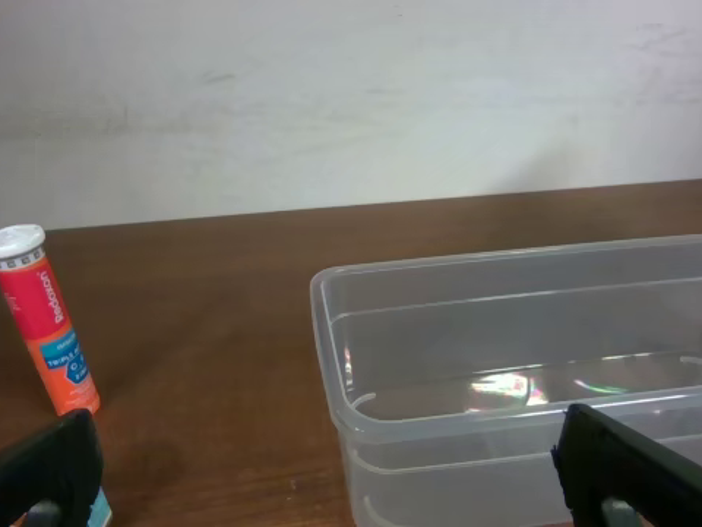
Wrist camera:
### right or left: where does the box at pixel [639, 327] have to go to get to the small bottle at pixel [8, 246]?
Left.

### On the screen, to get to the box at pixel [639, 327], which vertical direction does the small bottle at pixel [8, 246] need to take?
Down.

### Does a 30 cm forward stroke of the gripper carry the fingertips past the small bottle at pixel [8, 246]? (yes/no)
Yes.

